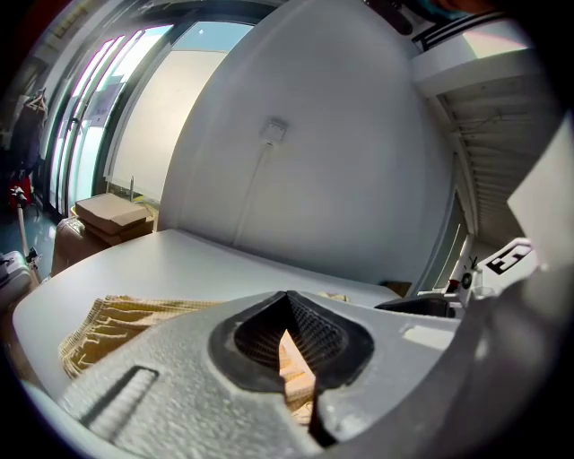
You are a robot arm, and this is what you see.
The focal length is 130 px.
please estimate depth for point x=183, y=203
48.6 centimetres
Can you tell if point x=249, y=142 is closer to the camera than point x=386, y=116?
yes
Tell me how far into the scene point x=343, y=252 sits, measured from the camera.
71.0 centimetres
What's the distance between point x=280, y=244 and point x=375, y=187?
61.1 centimetres
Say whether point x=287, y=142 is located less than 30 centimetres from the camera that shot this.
no
